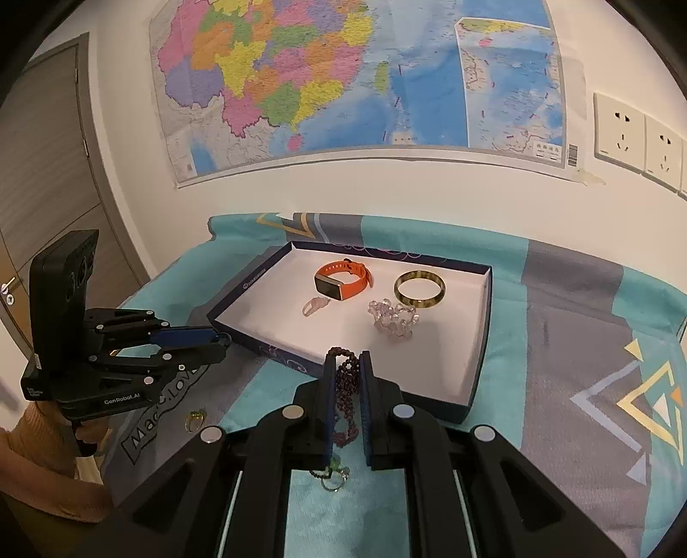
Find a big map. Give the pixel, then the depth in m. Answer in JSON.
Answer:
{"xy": [343, 77], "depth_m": 0.279}

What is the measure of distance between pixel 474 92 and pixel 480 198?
0.482ft

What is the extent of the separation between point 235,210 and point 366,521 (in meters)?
0.628

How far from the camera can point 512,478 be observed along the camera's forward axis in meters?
0.044

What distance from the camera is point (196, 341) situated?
0.200 m

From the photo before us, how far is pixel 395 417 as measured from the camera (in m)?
0.069

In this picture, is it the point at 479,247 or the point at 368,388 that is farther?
the point at 479,247

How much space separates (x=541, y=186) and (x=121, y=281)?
1676 mm

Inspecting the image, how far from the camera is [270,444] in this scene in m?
0.058

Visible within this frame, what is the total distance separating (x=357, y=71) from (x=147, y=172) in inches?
34.73

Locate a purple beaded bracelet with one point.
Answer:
(347, 386)

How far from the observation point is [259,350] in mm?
263

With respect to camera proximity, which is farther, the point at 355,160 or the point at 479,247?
the point at 355,160

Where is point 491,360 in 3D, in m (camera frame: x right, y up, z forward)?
(0.138, -0.060, 0.217)

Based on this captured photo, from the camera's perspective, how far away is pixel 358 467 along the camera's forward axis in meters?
0.168

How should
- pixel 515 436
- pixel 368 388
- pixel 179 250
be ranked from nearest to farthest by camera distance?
1. pixel 368 388
2. pixel 515 436
3. pixel 179 250

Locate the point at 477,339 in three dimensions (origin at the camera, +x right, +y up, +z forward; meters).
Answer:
(0.132, -0.042, 0.238)

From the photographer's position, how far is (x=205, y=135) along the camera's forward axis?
0.463 meters

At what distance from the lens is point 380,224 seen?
0.392 m
